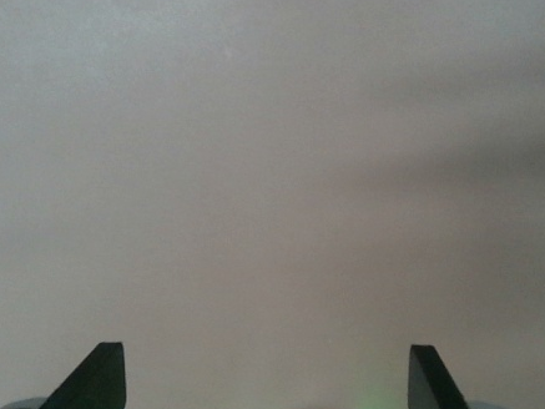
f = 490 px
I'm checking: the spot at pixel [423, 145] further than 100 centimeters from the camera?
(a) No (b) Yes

(a)

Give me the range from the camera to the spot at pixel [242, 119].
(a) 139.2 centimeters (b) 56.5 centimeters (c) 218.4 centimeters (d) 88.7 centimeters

(b)

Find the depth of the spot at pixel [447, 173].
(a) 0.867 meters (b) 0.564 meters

(b)

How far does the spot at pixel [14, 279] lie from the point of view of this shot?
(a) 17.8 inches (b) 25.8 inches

(b)

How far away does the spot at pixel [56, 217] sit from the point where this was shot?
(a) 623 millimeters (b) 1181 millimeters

(a)

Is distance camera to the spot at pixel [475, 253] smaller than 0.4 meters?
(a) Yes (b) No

(b)

